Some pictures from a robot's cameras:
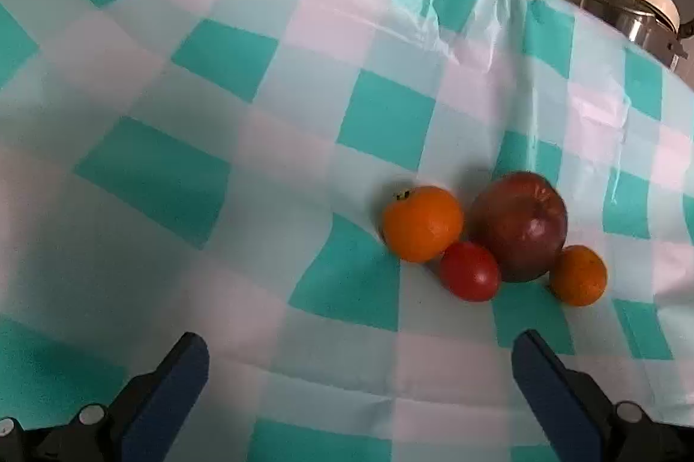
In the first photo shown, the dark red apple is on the right.
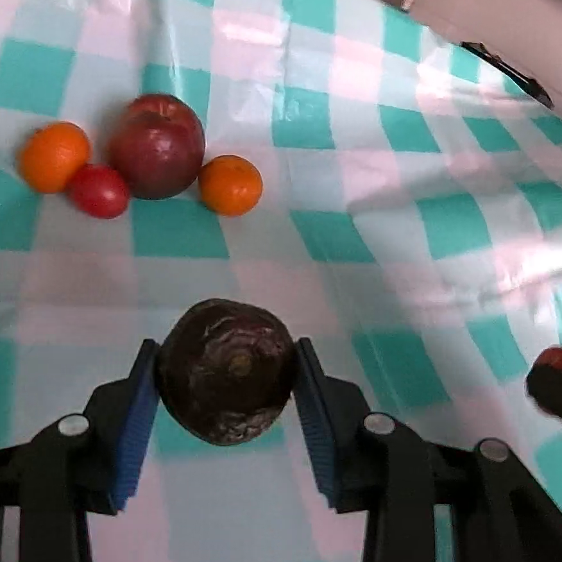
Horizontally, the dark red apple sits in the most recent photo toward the left.
